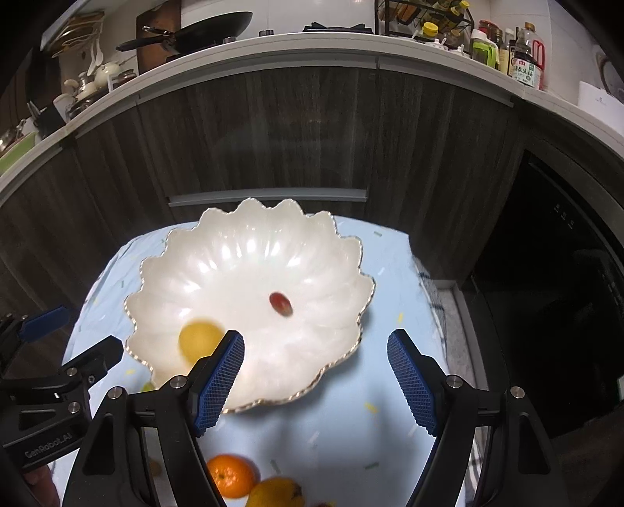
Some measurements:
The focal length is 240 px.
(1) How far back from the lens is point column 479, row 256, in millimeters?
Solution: It's 646 mm away.
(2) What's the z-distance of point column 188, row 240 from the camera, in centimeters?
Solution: Roughly 30.9 cm from the viewpoint.
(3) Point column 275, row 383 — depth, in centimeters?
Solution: The depth is 21.4 cm.
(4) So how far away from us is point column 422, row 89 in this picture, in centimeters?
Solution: It's about 36.7 cm away.
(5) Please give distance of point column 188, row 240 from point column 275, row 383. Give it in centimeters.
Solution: 23.0 cm
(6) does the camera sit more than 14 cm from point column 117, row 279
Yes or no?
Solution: yes
